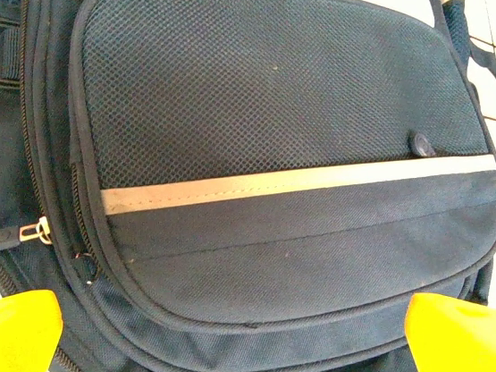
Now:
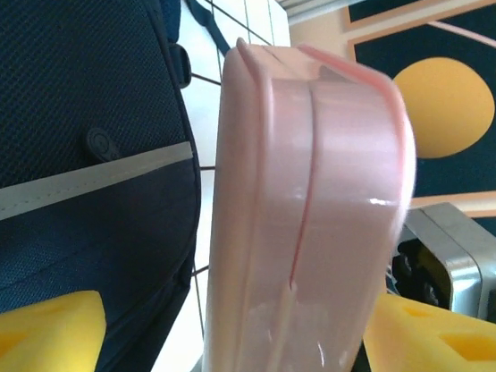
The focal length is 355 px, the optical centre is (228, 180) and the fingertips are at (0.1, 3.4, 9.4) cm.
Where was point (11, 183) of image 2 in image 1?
[366, 161]
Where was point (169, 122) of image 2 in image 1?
[473, 137]
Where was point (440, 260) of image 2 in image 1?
out of view
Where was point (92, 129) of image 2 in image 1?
[417, 134]
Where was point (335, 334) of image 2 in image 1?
out of view
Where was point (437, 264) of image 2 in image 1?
out of view
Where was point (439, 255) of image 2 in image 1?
out of view
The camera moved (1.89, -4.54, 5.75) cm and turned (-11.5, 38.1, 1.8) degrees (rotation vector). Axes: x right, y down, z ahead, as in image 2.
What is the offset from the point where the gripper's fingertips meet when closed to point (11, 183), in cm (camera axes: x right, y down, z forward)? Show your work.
Same point in image 1: (366, 161)
Lens distortion: small
With the camera's turn undone = (366, 161) rotated by (11.5, -38.1, -1.8) degrees = (118, 86)
Shift in x = 118 - 11 = 107 px
Pixels from centre = 118 - 228 = -110 px
Depth = (focal length * move right - pixels from centre * move ahead) / shift = (355 * 1.89 - (-110) * 5.75) / 107 = (670.95 - (-632.5)) / 107 = 1303.45 / 107 = 12.2 cm
Right of the camera = (x - centre x) * depth / focal length = (11 - 228) * 12.2 / 355 = -7.5 cm
Down from the camera = (y - centre y) * depth / focal length = (183 - 180) * 12.2 / 355 = 0.1 cm
From the fingertips = (right, down, depth) - fingertips = (-7.5, 0.1, 12.2) - (0.1, 3.4, 9.4) = (-7.6, -3.3, 2.8) cm
Would the fingertips close on that exact spot? no
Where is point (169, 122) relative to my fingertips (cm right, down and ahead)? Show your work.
Same point in image 1: (473, 137)
Lens distortion: small
With the camera's turn undone = (473, 137) rotated by (11.5, -38.1, -1.8) degrees = (207, 71)
Shift in y = 71 - 122 = -51 px
Pixels from centre = 71 - 180 = -109 px
Depth = (focal length * move down - pixels from centre * move ahead) / shift = (355 * (-4.54) - (-109) * 5.75) / (-51) = (-1611.7 - (-626.75)) / (-51) = -984.95 / (-51) = 19.3 cm
Right of the camera = (x - centre x) * depth / focal length = (169 - 228) * 19.3 / 355 = -3.2 cm
Down from the camera = (y - centre y) * depth / focal length = (122 - 180) * 19.3 / 355 = -3.2 cm
From the fingertips = (right, down, depth) - fingertips = (-3.2, -3.2, 19.3) - (0.1, 3.4, 9.4) = (-3.3, -6.6, 9.9) cm
Would the fingertips close on that exact spot? no
